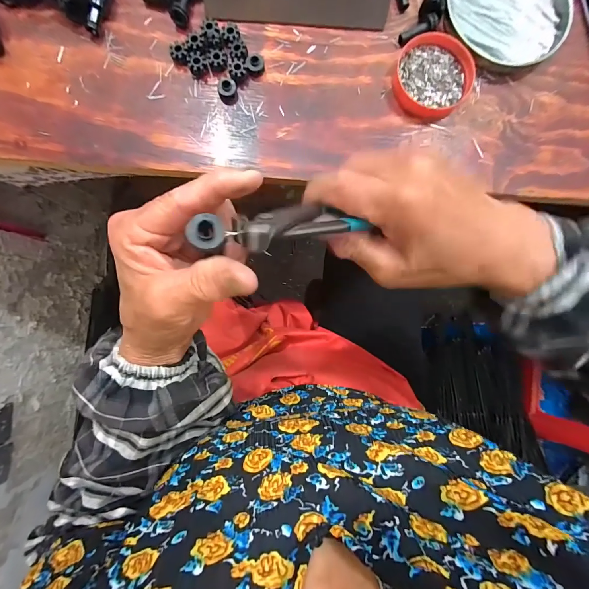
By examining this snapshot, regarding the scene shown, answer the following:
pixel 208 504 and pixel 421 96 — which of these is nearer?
pixel 208 504

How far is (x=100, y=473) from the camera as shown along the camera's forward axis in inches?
8.67

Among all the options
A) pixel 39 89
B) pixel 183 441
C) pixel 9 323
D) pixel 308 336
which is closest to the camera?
pixel 183 441

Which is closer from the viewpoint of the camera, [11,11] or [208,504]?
[208,504]

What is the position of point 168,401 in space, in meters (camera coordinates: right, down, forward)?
(-0.089, 0.076, 0.212)

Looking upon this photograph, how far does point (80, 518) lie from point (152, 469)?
0.184ft

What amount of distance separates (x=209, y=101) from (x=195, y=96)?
15 mm

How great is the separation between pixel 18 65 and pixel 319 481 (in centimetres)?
47.2

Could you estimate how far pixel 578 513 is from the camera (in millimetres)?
153

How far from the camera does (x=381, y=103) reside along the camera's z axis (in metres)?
0.319

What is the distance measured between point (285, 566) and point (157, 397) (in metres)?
0.128

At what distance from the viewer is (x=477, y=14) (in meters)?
0.318

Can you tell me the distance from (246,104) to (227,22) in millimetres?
81

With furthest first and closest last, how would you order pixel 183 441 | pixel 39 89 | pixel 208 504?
1. pixel 39 89
2. pixel 183 441
3. pixel 208 504

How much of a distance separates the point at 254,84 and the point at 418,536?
39.3 cm

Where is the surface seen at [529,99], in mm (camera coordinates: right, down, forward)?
(258, -215, 330)

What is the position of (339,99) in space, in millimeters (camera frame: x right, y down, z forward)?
(48, -207, 319)

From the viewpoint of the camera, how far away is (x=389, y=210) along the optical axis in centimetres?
15.8

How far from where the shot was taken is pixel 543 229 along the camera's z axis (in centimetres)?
18.1

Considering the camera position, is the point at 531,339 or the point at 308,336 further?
the point at 308,336

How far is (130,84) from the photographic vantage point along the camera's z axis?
307 mm

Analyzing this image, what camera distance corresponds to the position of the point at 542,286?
18.0 cm

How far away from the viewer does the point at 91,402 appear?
8.07 inches
